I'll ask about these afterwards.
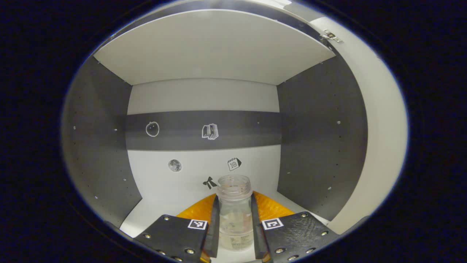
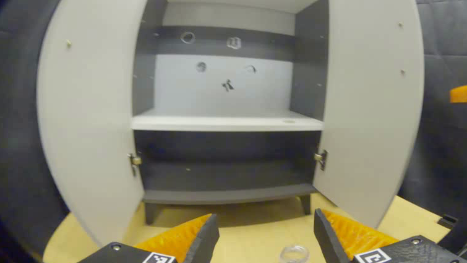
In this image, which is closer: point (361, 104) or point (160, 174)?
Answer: Point (361, 104), I think.
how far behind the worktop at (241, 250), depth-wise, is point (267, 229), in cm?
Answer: The gap is 7.7 centimeters.
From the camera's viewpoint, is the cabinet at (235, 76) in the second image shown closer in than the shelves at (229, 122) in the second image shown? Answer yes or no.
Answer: no
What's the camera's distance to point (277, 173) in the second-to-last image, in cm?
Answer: Roughly 36.1 centimeters from the viewpoint.
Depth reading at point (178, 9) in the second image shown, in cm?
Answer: It's roughly 55.6 centimeters from the lens.
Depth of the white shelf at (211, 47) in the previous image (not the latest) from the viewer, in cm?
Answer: The white shelf at (211, 47) in the previous image (not the latest) sits about 16.7 centimeters away.
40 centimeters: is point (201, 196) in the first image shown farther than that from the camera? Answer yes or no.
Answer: no
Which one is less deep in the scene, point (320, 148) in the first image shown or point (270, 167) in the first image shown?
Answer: point (320, 148) in the first image shown
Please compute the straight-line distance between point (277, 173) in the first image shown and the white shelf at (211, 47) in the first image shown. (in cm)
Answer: About 44.3 centimeters apart.
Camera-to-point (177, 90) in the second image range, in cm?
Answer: Point (177, 90) in the second image sits about 64.5 centimeters away.
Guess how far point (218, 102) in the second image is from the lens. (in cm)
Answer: Roughly 67.9 centimeters from the viewpoint.
